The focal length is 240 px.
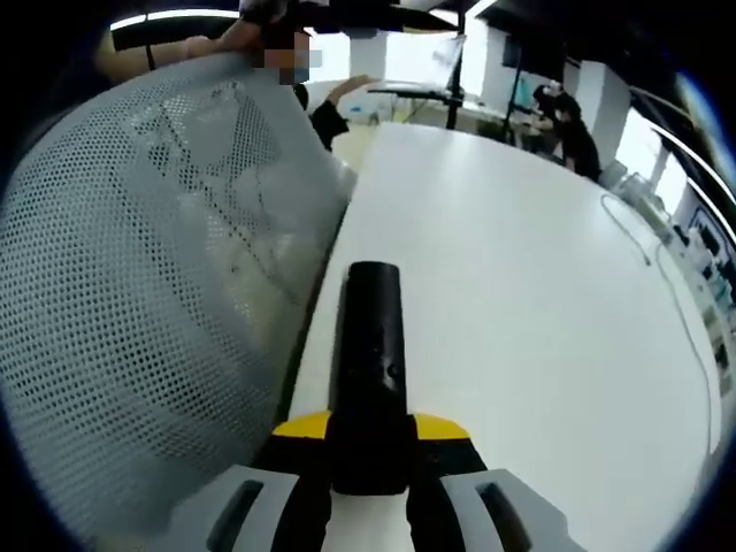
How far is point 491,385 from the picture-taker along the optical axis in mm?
136

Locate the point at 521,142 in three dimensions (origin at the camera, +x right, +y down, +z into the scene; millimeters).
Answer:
(1331, -1363, 1475)

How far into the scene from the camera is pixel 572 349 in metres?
0.148

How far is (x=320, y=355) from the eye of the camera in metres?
0.147

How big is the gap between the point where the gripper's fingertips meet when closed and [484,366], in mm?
68

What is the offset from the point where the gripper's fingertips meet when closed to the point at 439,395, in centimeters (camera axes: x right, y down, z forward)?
(3.1, 0.2, 0.5)

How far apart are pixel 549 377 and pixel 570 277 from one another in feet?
0.456

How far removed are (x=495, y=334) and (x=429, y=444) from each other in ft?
0.369

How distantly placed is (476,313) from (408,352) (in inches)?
2.49

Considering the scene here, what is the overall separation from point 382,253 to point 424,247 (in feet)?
0.134

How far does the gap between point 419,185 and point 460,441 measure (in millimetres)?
299

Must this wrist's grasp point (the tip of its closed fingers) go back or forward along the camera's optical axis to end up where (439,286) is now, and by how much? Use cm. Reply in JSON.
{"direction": "forward", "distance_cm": 5.7}

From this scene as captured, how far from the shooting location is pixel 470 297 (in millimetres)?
180

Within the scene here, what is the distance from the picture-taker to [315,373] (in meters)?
0.140

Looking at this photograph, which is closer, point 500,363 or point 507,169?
point 500,363

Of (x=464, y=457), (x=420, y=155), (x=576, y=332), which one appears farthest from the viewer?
(x=420, y=155)

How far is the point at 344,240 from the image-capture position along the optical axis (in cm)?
21.5

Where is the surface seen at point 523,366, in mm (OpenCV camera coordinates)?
(110, 48, 143)

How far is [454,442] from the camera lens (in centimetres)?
7.5

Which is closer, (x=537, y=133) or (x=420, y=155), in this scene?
(x=420, y=155)

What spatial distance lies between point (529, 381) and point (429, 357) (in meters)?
0.077

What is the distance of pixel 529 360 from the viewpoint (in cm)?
14.5

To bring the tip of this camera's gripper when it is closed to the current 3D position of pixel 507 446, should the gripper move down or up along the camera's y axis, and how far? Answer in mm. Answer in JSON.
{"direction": "down", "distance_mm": 35}

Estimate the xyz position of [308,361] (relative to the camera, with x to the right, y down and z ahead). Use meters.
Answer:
(-0.037, 0.039, 0.144)

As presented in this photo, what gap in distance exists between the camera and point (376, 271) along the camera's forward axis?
15.7 cm

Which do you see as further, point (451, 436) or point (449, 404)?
point (449, 404)

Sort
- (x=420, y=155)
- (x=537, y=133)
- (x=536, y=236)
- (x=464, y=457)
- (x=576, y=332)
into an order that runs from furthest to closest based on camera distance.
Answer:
1. (x=537, y=133)
2. (x=420, y=155)
3. (x=536, y=236)
4. (x=576, y=332)
5. (x=464, y=457)
